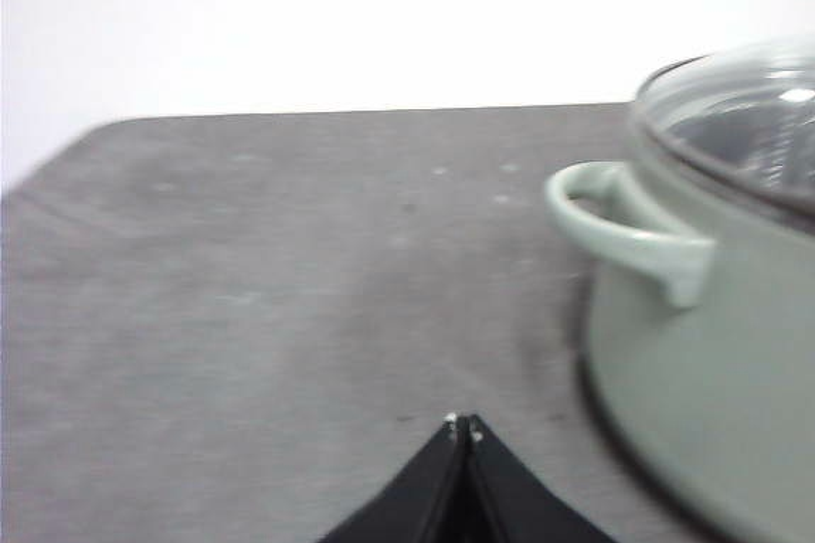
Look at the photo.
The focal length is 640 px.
The lid @ (x=795, y=122) — how much sideways and how much up or down to line up? I need it in mm. A rough figure will do.
Answer: right by 166 millimetres; up by 45 millimetres
Right or left: which way to slide the gripper toward the pot @ (x=744, y=345)?
Answer: right
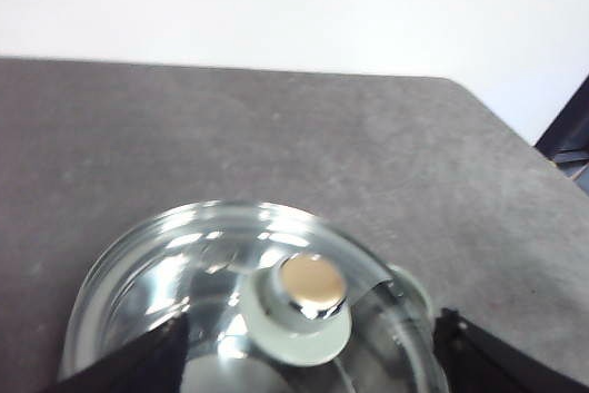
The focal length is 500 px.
The lid @ (x=313, y=385) — how much sideways and how much up or down to line up? I need it in mm. A rough figure will do.
Answer: right by 0 millimetres; down by 196 millimetres
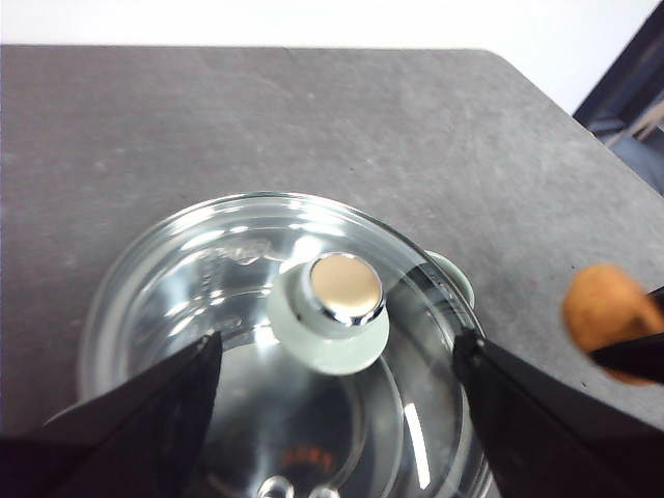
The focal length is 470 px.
The lid @ (x=339, y=402) — how much sideways and how much up or down to line up? I need it in mm. A rough figure will do.
Answer: right by 0 millimetres; down by 173 millimetres
